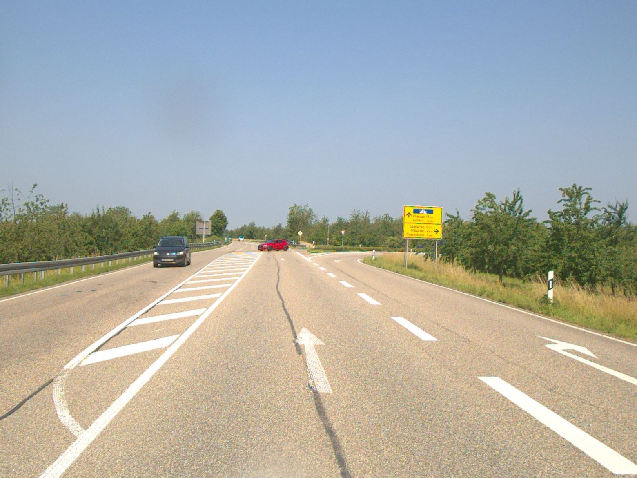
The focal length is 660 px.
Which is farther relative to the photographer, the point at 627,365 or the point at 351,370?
the point at 627,365

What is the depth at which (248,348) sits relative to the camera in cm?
953

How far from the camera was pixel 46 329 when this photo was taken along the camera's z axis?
1156cm

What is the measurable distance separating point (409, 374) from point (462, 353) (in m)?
1.92

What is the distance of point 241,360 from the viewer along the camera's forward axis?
8747 mm

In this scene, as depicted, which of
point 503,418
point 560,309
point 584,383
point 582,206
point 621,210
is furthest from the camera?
point 621,210

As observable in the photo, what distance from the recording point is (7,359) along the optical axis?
28.0 ft

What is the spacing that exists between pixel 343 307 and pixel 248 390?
9.25 m

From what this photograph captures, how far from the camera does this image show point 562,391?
738 cm

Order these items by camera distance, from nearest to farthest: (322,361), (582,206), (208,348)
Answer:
(322,361) < (208,348) < (582,206)

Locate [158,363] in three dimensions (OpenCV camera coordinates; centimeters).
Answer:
(-205, 153, 840)

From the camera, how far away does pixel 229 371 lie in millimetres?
7916

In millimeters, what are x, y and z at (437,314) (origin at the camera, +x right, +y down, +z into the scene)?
(2759, 1660, 15338)

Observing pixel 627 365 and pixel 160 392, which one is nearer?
pixel 160 392

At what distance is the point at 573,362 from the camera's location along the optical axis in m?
9.26

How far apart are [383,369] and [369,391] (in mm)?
1306

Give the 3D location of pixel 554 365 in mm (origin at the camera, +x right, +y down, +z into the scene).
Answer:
(3197, 1626, 9025)

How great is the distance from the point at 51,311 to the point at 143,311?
2081 millimetres

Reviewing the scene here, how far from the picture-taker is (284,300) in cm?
1779

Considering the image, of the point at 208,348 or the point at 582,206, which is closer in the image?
the point at 208,348

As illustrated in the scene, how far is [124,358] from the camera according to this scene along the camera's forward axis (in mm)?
8664

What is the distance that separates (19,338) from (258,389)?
5452 millimetres

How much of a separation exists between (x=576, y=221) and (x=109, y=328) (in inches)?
1316
